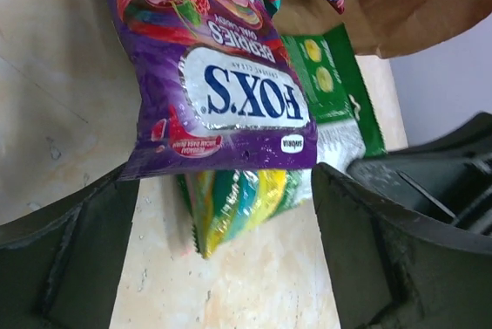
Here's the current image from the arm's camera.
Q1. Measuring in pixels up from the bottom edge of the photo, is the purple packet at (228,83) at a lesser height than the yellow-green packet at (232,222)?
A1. no

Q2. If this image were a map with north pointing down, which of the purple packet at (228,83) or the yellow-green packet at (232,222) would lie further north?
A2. the yellow-green packet

